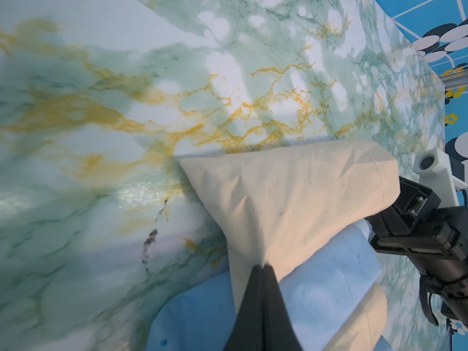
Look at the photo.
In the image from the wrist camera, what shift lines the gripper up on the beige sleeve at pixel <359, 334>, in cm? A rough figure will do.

right 8 / down 9

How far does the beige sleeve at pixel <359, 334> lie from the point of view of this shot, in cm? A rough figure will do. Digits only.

15

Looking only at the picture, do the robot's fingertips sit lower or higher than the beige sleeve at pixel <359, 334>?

higher

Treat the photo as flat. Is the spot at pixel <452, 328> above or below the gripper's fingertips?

below

